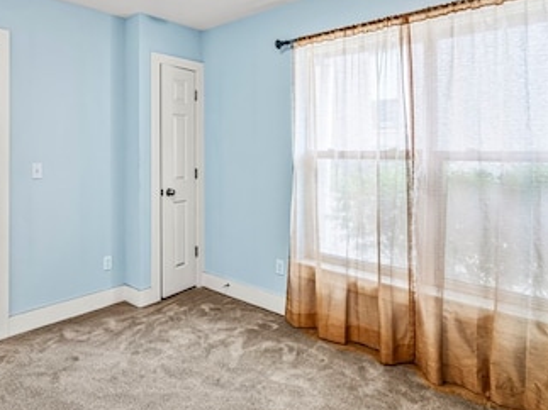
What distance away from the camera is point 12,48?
2691 millimetres

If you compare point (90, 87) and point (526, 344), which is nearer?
point (526, 344)

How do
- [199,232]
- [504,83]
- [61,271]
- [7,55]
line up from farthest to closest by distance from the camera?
[199,232]
[61,271]
[7,55]
[504,83]

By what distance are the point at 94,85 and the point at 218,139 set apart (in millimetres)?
1198

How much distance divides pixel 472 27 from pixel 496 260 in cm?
127

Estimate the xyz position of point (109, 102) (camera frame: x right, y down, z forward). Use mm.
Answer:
(-1461, -911, 3380)

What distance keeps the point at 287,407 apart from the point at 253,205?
5.66 feet

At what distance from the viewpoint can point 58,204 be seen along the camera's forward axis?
3.11 m

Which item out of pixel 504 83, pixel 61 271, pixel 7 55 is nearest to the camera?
pixel 504 83

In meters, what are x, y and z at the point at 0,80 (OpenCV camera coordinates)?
(-1.95, -0.89, 2.64)

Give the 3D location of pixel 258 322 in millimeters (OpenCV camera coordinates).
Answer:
(-147, 894, 3270)

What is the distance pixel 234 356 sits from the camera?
274 cm

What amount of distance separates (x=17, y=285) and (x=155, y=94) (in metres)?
1.87

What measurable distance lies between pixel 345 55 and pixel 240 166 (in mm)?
1360

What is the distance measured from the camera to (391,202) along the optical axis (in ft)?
8.87

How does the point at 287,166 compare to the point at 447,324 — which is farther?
the point at 287,166

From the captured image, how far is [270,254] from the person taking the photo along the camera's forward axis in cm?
352

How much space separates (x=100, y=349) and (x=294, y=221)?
1.62 metres

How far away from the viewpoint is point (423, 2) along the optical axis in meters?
2.56

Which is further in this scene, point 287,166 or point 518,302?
point 287,166

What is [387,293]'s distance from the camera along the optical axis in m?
2.72

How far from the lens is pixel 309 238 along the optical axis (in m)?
3.09

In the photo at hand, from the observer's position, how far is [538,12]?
212 centimetres
